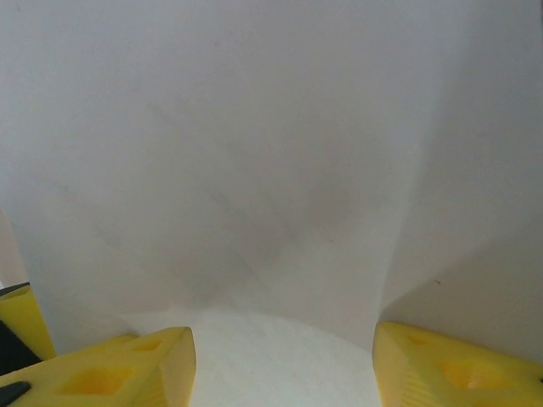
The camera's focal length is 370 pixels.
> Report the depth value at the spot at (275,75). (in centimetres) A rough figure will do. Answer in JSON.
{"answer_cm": 9}
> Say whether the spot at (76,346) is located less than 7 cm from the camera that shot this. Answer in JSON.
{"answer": false}
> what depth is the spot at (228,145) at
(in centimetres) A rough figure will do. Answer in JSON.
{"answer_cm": 10}
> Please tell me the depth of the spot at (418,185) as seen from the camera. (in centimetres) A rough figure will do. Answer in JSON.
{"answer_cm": 7}
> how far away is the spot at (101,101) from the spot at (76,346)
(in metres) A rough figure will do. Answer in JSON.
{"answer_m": 0.11}
